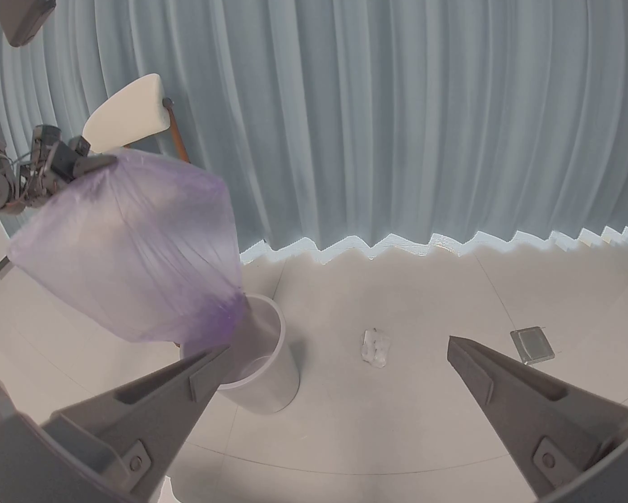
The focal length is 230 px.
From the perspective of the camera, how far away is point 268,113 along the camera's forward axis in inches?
28.46

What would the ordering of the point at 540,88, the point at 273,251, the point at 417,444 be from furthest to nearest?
the point at 273,251, the point at 540,88, the point at 417,444

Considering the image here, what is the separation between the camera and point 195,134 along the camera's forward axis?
753 millimetres

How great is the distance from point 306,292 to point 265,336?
27.8 cm

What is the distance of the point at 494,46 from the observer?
41.4cm

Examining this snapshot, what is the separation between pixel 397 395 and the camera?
0.50m

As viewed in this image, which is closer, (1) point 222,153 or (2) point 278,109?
(2) point 278,109

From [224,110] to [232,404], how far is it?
94.3 cm

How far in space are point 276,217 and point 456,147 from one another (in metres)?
0.73

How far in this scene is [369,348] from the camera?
601mm

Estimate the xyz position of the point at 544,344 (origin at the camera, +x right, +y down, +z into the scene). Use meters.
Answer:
(0.664, 0.292, 0.467)

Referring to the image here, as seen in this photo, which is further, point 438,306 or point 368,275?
point 368,275

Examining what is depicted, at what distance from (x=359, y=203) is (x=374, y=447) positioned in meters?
0.79

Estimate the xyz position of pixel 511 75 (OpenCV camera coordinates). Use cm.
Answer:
(63.6, -57.4, 47.2)

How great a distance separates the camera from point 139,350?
0.72 m

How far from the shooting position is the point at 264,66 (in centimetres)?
62.7

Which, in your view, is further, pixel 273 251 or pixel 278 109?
pixel 273 251

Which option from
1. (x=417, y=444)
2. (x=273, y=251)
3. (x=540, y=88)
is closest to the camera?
(x=417, y=444)

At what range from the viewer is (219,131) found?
2.563ft

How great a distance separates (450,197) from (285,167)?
651 mm

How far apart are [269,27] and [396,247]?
964mm

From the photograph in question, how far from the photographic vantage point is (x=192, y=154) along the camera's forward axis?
80.5cm

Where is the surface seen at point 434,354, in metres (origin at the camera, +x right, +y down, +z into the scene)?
(0.324, 0.288, 0.564)
